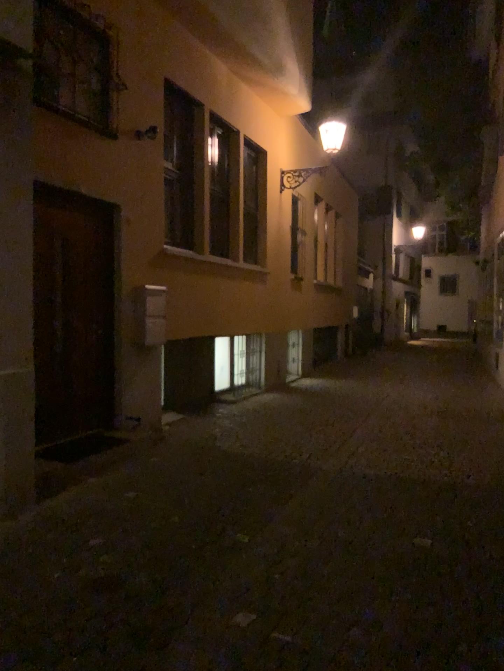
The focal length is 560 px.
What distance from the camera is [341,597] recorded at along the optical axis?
2947mm

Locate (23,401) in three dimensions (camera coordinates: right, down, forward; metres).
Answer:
(-1.57, 0.50, 3.89)

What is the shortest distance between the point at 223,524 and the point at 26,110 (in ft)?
10.1

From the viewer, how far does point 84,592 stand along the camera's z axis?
2.93 m

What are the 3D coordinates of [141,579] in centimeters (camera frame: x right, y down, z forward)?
(-60, 138, 309)

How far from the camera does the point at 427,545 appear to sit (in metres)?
3.57

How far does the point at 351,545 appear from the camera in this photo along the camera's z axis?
3.58 m

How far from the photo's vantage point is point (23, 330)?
155 inches

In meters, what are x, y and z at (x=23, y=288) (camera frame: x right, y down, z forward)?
(-1.58, -0.28, 3.91)

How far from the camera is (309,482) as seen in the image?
4824mm

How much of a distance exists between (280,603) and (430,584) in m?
0.85

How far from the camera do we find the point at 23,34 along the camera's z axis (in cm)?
386

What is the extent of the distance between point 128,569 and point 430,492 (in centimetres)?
254

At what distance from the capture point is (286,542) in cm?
363

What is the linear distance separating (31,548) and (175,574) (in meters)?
0.91

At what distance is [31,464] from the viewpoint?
3.98 metres
